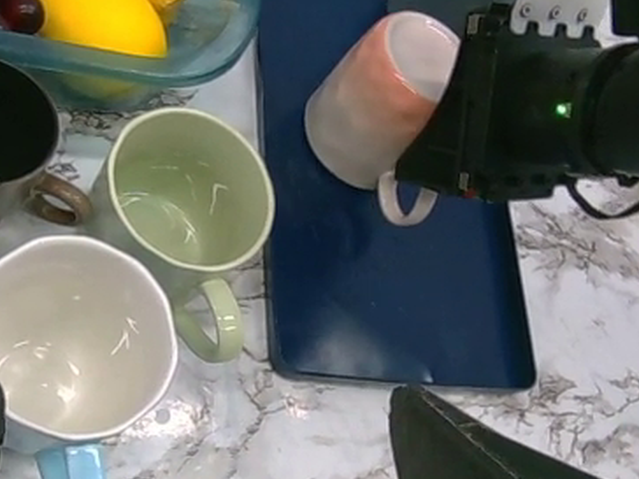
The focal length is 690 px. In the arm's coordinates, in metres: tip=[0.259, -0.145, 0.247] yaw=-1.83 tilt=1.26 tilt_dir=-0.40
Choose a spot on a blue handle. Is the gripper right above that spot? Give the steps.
Blue handle: pixel (72, 474)
Where the gripper would land: (65, 475)
Offset right in the picture ≈ 0.002 m
Offset up in the picture ≈ 0.000 m
Picture right, in the arm's axes = (cos(yaw), sin(yaw)) = (cos(-1.83), sin(-1.83)) = (-0.256, -0.967)
Picture up, in the arm's axes = (-sin(yaw), cos(yaw)) = (0.967, -0.256)
Move = offset right · picture right + offset up · picture up = 0.002 · (-0.256, -0.967) + 0.000 · (0.967, -0.256) = (-0.001, -0.002) m
Goal = tip + move = (0.259, -0.145) + (-0.001, -0.002) = (0.258, -0.147) m
Length of the move = √((-0.001)² + (-0.002)²) = 0.002 m
Lined up (within 0.02 m)? 0.002 < 0.02, so yes
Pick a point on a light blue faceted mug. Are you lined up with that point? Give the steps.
Light blue faceted mug: pixel (69, 320)
Where the gripper would land: (65, 475)
Offset right in the picture ≈ 0.004 m
Offset up in the picture ≈ 0.075 m
Picture right, in the arm's axes = (cos(yaw), sin(yaw)) = (cos(-1.83), sin(-1.83)) = (-0.256, -0.967)
Picture up, in the arm's axes = (-sin(yaw), cos(yaw)) = (0.967, -0.256)
Move = offset right · picture right + offset up · picture up = 0.004 · (-0.256, -0.967) + 0.075 · (0.967, -0.256) = (0.072, -0.023) m
Goal = tip + move = (0.259, -0.145) + (0.072, -0.023) = (0.331, -0.168) m
Length of the move = √(0.072² + (-0.023)²) = 0.076 m
Lined up (within 0.02 m)? 0.076 ≥ 0.02, so no
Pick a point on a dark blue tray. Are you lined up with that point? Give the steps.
Dark blue tray: pixel (378, 302)
Where the gripper would land: (65, 475)
Offset right in the picture ≈ 0.221 m
Offset up in the picture ≈ 0.137 m
Picture right, in the arm's axes = (cos(yaw), sin(yaw)) = (cos(-1.83), sin(-1.83)) = (-0.256, -0.967)
Picture up, in the arm's axes = (-sin(yaw), cos(yaw)) = (0.967, -0.256)
Move = offset right · picture right + offset up · picture up = 0.221 · (-0.256, -0.967) + 0.137 · (0.967, -0.256) = (0.076, -0.249) m
Goal = tip + move = (0.259, -0.145) + (0.076, -0.249) = (0.335, -0.394) m
Length of the move = √(0.076² + (-0.249)²) = 0.260 m
Lined up (within 0.02 m)? 0.260 ≥ 0.02, so no
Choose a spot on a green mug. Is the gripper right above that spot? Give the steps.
Green mug: pixel (181, 193)
Where the gripper would land: (65, 475)
Offset right in the picture ≈ 0.068 m
Offset up in the picture ≈ 0.173 m
Picture right, in the arm's axes = (cos(yaw), sin(yaw)) = (cos(-1.83), sin(-1.83)) = (-0.256, -0.967)
Picture up, in the arm's axes = (-sin(yaw), cos(yaw)) = (0.967, -0.256)
Move = offset right · picture right + offset up · picture up = 0.068 · (-0.256, -0.967) + 0.173 · (0.967, -0.256) = (0.150, -0.110) m
Goal = tip + move = (0.259, -0.145) + (0.150, -0.110) = (0.409, -0.255) m
Length of the move = √(0.150² + (-0.110)²) = 0.186 m
Lined up (within 0.02 m)? 0.186 ≥ 0.02, so no
